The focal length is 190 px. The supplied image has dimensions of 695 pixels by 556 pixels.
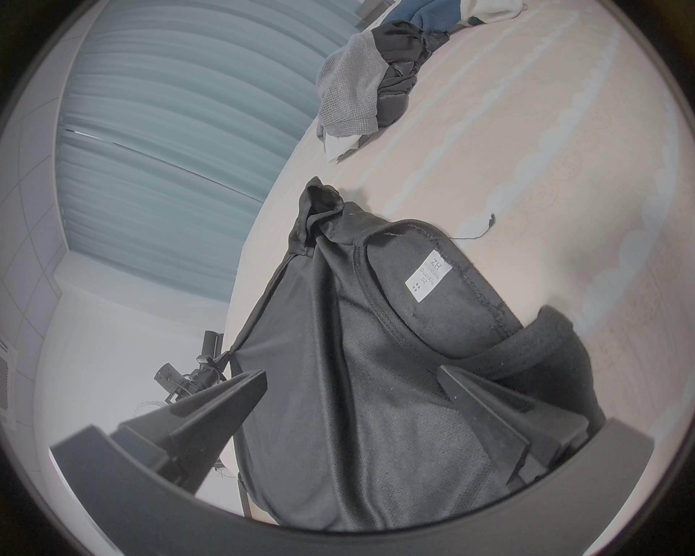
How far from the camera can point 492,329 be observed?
0.077 m

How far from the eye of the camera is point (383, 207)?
0.558 feet

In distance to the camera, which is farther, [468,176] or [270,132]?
[270,132]

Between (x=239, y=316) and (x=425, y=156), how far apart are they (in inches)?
27.90

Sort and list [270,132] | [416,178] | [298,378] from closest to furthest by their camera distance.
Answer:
[416,178], [298,378], [270,132]

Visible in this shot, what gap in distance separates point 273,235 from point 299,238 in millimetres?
332

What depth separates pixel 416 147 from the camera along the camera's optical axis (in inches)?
6.16

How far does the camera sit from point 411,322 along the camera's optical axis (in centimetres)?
11.8

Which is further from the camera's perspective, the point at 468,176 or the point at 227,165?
the point at 227,165

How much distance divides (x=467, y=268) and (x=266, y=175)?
1626mm

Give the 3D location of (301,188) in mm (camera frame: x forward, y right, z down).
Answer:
(438, -115, -227)

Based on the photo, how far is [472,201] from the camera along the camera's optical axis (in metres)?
0.103

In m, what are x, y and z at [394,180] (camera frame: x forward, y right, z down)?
(0.169, 0.047, -0.096)

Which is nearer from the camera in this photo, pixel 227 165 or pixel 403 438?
pixel 403 438

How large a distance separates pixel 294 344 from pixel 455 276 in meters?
0.199

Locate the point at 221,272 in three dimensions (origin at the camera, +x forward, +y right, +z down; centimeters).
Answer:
(192.6, -145.7, -6.8)

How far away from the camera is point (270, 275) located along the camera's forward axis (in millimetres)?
403

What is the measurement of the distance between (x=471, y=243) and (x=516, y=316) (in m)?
0.049

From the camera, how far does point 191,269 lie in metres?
1.777

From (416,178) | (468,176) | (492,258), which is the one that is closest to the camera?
(492,258)

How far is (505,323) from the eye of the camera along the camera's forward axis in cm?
7.3

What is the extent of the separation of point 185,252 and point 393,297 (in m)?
2.294

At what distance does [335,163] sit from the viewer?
305mm
